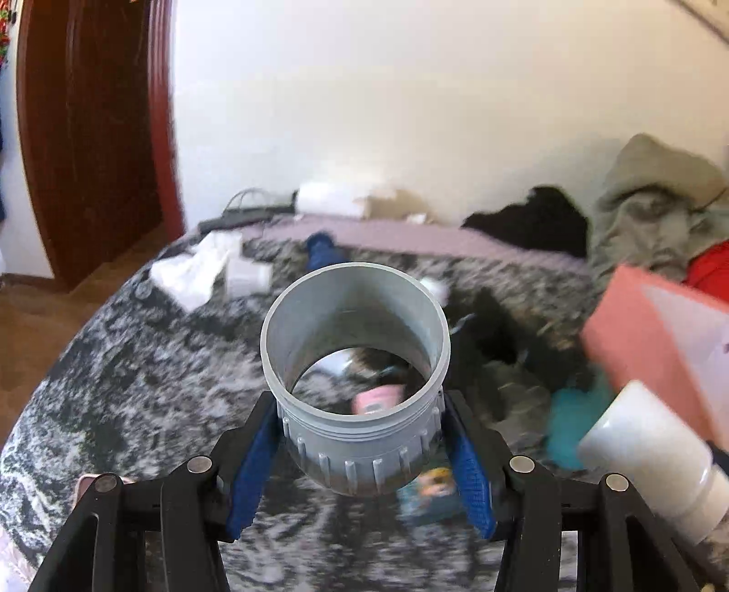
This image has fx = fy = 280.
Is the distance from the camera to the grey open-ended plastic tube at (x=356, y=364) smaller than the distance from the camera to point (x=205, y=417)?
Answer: No
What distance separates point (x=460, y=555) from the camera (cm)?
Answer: 18.0 cm
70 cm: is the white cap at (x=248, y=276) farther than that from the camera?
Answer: No
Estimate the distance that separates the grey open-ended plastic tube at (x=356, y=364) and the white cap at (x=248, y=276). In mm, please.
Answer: 209 mm
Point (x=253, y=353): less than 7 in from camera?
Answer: No
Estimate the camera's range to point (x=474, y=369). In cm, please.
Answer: 28.8 cm
